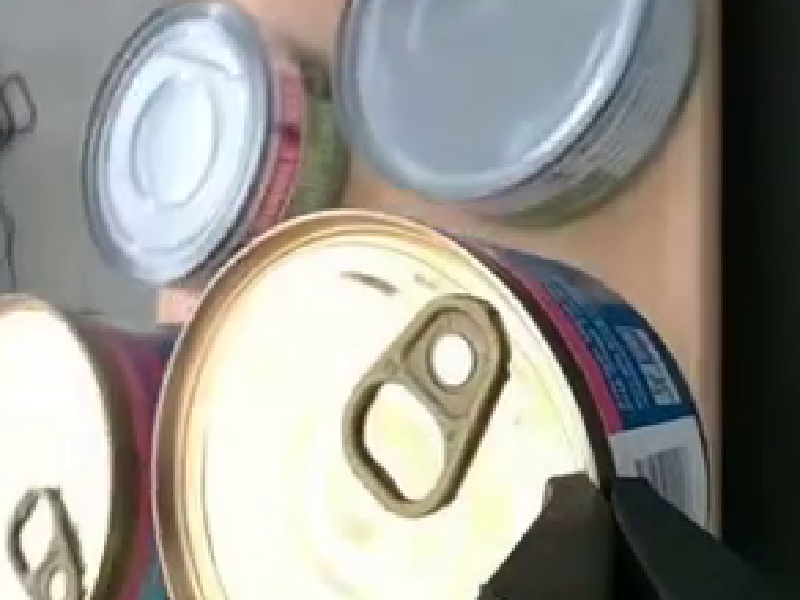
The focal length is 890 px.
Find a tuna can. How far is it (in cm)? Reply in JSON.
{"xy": [415, 371], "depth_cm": 12.5}
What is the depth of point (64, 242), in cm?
190.5
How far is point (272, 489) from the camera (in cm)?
14.0
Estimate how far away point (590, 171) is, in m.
0.198
